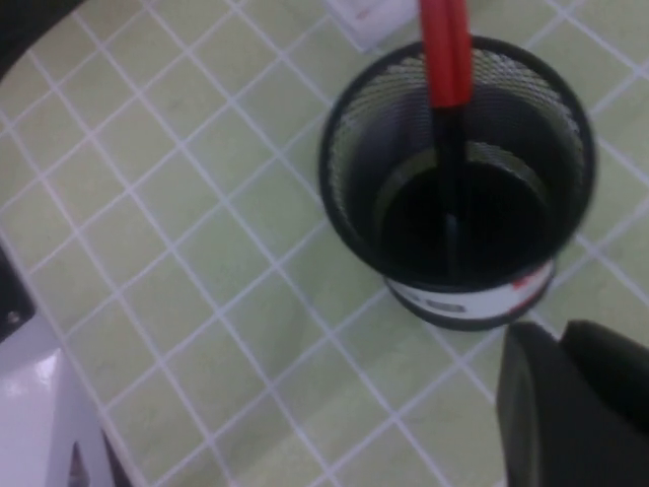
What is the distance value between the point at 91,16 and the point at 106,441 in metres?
0.265

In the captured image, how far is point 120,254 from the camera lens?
34.6 cm

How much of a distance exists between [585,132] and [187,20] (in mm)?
257

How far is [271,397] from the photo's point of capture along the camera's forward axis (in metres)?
0.301

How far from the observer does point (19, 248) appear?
1.197 ft

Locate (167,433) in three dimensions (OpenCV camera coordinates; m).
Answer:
(-0.075, 0.092, 0.310)

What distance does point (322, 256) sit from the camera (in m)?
0.314

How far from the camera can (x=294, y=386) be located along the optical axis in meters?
0.300

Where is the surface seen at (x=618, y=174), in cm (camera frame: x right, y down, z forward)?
(14.3, -3.6, 29.4)

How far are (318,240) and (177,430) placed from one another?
0.391 feet

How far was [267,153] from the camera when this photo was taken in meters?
0.336

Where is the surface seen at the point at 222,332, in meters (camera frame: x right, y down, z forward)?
(-0.048, 0.042, 0.317)

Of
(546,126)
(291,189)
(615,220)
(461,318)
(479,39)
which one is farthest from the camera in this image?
(291,189)

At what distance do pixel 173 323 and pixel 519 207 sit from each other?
0.183 metres

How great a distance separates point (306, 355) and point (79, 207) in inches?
6.51

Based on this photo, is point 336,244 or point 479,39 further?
point 336,244

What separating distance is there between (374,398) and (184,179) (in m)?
0.160

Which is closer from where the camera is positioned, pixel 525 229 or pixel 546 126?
pixel 546 126

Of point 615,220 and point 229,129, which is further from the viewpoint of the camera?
point 229,129

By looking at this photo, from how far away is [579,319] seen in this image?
280mm

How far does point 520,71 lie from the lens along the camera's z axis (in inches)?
8.55

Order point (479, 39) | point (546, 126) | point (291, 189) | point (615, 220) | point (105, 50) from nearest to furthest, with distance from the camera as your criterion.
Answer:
point (479, 39) < point (546, 126) < point (615, 220) < point (291, 189) < point (105, 50)

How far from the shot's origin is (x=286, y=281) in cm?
31.5
